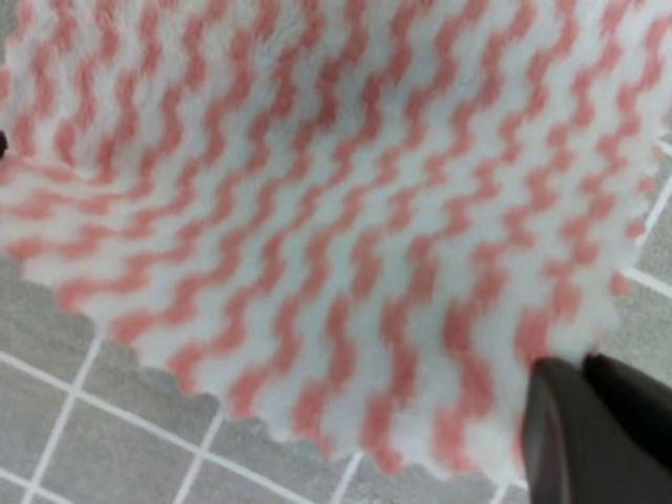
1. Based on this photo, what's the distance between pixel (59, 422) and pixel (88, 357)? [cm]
2.7 cm.
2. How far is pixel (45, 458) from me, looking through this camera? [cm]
23.7 cm.
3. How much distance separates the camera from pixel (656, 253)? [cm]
21.5 cm.
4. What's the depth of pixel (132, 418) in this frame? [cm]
23.5 cm.
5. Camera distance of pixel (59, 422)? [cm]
23.5 cm.
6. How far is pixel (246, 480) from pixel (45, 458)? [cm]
7.4 cm.
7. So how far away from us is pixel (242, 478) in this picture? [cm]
23.7 cm.
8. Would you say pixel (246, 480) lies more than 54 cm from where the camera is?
No.
